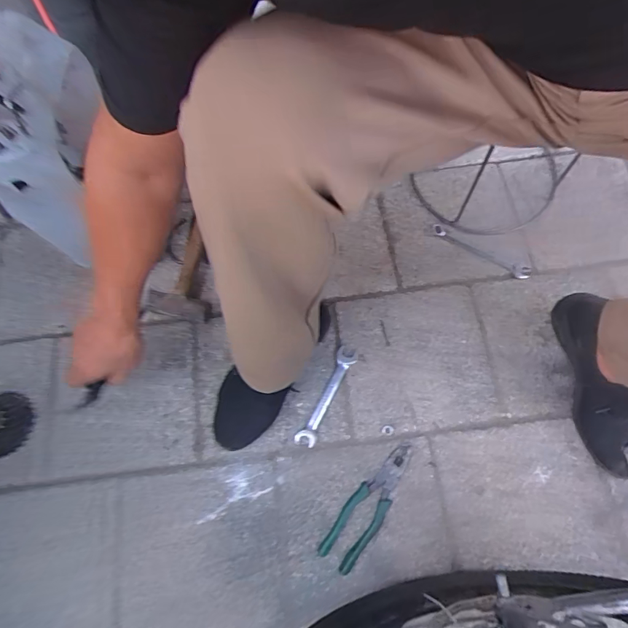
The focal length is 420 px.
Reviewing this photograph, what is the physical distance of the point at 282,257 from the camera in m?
0.375

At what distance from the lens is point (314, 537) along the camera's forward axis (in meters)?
0.624

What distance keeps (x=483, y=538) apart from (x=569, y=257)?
512 mm

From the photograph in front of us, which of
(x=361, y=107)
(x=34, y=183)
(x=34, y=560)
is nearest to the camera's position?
(x=361, y=107)

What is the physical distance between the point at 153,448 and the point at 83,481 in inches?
4.41

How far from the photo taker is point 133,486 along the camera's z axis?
25.24 inches

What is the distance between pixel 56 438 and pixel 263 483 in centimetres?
34.5

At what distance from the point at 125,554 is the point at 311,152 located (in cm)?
63.4

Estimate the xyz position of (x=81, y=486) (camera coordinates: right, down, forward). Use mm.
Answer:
(-357, 265, 644)

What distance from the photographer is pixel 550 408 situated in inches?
26.87

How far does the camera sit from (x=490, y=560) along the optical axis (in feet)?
1.985

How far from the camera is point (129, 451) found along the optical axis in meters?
0.666

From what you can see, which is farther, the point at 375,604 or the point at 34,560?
the point at 34,560

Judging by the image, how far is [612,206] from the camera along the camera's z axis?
0.799m

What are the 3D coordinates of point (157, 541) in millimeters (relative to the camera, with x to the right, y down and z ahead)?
(-230, 333, 614)

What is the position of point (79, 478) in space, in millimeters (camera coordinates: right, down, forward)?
(-364, 256, 650)

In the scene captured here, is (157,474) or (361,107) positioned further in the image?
(157,474)

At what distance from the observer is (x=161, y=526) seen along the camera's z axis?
623 mm

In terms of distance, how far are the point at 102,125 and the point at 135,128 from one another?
0.051m

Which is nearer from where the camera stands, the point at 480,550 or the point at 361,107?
the point at 361,107

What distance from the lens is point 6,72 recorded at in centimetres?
50.5

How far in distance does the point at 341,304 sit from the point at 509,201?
0.395 m

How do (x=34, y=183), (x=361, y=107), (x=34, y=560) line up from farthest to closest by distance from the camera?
(x=34, y=560)
(x=34, y=183)
(x=361, y=107)
